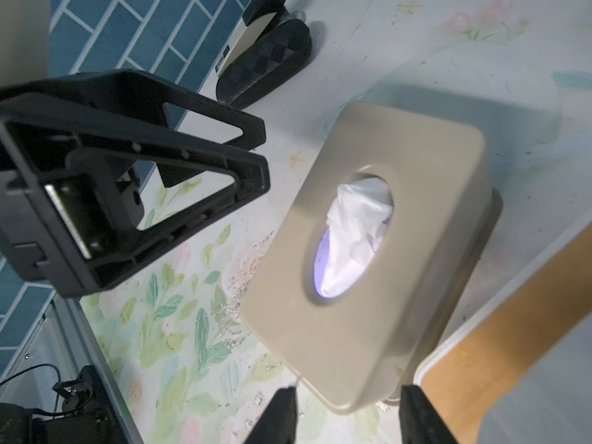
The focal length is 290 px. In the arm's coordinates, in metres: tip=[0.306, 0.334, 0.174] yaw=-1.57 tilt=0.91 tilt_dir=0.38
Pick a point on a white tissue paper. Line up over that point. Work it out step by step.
White tissue paper: at (360, 212)
Where the gripper would land: (427, 369)
Gap right in the picture ≈ -0.012 m
Gap up in the picture ≈ 0.087 m
Picture right, in the arm's axes = (cos(yaw), sin(yaw)) = (cos(-1.57), sin(-1.57)) = (0.001, -1.000)
Picture up, in the arm's axes = (-sin(yaw), cos(yaw)) = (1.000, 0.001)
Move = gap right × picture right + gap up × picture up = -0.012 × (0.001, -1.000) + 0.087 × (1.000, 0.001) = (0.087, 0.012) m
New position = tip + move = (0.306, 0.334) + (0.087, 0.012) = (0.393, 0.346) m
Length of the move = √(0.087² + 0.012²) = 0.088 m
Already lined up (within 0.02 m)? 0.088 ≥ 0.02, so no
